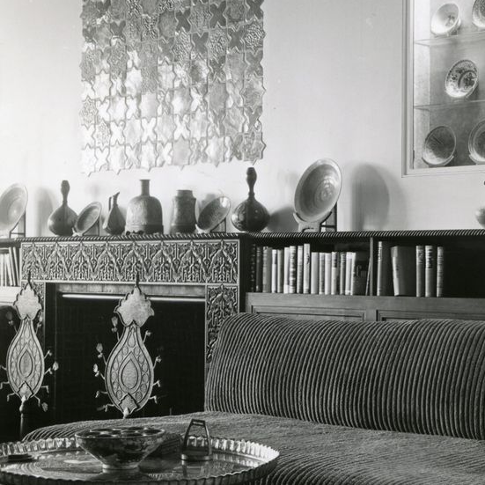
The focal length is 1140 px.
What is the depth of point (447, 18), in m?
5.89
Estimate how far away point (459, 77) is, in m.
5.82
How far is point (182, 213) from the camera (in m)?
6.72
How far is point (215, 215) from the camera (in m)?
6.77
